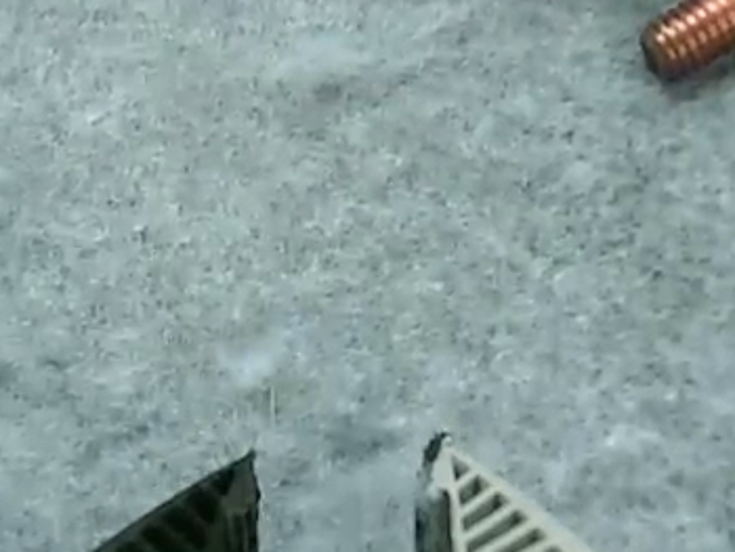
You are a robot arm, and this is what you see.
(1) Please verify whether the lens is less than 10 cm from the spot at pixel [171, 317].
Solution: No.
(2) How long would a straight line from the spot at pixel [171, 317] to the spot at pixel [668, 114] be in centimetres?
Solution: 8.3 cm.
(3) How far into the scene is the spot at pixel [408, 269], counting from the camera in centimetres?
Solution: 14.8 cm.
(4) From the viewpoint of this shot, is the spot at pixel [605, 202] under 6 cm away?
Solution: No.
